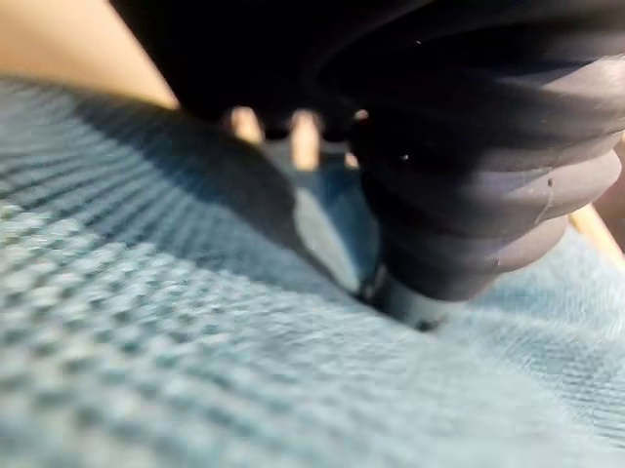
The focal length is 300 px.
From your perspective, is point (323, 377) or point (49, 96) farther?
point (49, 96)

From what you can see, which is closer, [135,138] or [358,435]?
[358,435]

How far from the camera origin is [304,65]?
70 millimetres

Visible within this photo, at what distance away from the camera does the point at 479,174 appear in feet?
0.20

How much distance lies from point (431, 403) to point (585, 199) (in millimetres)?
54

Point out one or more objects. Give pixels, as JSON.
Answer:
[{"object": "teal fabric", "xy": [195, 340]}]

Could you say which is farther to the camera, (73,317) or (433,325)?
(433,325)

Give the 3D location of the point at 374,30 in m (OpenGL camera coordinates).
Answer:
(0.010, 0.039, -0.054)

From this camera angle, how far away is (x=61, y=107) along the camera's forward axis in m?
0.08

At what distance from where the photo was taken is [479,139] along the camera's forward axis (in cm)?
5.7

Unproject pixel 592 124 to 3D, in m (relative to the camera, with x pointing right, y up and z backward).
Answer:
(0.047, 0.022, -0.052)

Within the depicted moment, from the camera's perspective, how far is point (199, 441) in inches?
1.56

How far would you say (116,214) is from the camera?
0.06 m

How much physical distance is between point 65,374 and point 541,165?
0.09 m

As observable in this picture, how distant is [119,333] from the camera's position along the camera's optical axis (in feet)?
0.15

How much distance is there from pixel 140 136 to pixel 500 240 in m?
0.10

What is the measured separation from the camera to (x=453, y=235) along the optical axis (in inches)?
2.62

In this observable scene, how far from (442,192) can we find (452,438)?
48 millimetres
